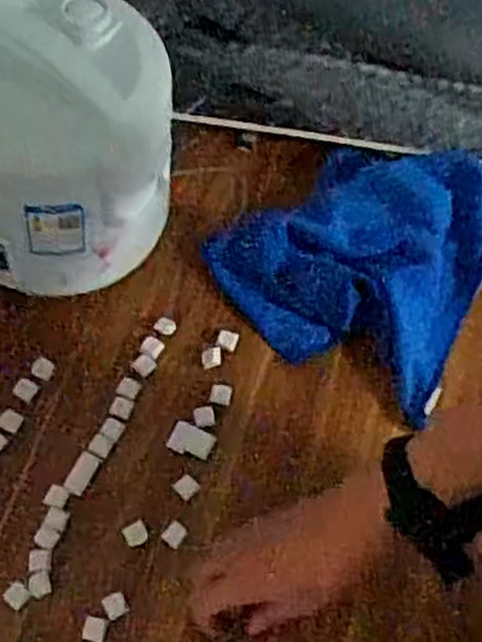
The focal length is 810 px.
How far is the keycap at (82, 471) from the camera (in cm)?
68.8
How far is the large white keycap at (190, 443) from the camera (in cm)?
71.5
